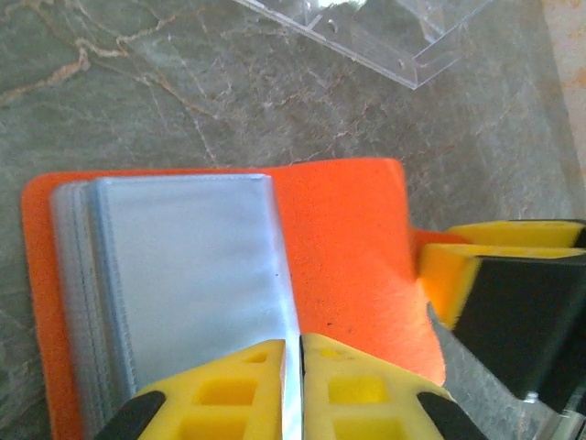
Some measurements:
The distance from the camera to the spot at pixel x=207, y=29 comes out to 135 millimeters.
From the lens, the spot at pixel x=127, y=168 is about 108 millimeters away.
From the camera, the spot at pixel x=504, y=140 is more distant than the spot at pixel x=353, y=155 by 152 millimeters.
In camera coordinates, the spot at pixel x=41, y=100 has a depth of 96 millimeters.
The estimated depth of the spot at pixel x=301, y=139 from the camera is 158 millimeters.
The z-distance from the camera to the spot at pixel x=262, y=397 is 63 millimeters.
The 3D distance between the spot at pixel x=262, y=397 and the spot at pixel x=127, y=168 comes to 78 millimeters.
